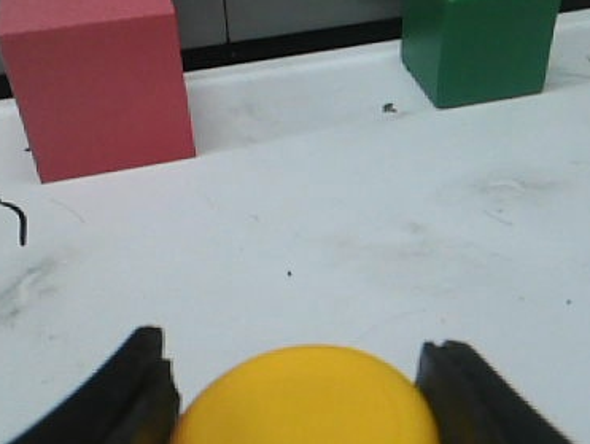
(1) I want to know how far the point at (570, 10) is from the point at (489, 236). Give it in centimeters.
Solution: Close to 19 cm.
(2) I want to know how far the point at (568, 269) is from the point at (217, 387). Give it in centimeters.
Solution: Close to 17 cm.
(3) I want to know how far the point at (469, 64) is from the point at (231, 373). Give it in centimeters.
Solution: Close to 23 cm.
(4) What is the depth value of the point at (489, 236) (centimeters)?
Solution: Roughly 26 cm from the viewpoint.
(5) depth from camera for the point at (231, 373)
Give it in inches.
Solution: 4 in or so.
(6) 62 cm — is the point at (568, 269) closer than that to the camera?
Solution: yes
